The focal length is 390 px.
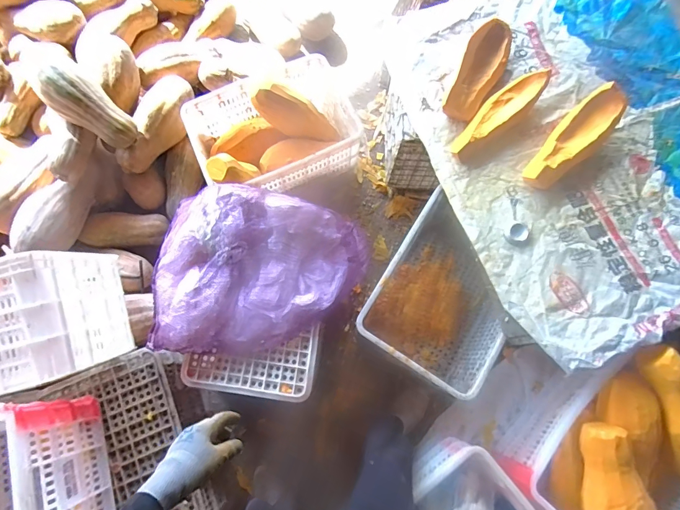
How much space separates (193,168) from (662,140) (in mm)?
1386

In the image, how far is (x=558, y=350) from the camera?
0.941 m

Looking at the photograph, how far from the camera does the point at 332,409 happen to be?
1238mm

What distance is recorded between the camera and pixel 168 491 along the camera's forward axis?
44.0 centimetres

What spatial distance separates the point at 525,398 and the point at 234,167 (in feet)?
3.728

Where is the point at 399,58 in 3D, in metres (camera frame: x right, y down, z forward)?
(0.178, -0.600, 1.188)

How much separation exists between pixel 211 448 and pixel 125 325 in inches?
25.26

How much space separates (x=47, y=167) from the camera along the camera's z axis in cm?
116.4

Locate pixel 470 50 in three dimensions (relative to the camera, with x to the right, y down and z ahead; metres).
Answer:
(0.344, -0.543, 1.042)

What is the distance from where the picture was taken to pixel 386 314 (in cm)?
124.8

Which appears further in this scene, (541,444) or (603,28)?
(603,28)

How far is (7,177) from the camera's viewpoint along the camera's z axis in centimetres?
117.7

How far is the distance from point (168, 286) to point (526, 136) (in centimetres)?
103.2

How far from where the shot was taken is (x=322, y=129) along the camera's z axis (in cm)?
128.0

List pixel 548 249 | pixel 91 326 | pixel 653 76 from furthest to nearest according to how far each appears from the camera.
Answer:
pixel 653 76 → pixel 548 249 → pixel 91 326

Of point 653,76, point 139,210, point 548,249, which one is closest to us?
point 548,249

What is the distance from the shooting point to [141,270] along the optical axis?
112.9cm

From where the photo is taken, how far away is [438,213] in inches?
52.21

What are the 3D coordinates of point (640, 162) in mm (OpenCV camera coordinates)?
(797, -247, 1066)

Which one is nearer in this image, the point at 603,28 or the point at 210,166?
the point at 210,166

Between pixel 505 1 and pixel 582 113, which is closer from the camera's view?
pixel 582 113

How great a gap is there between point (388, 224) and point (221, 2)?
113.0cm

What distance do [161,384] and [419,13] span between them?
50.19 inches
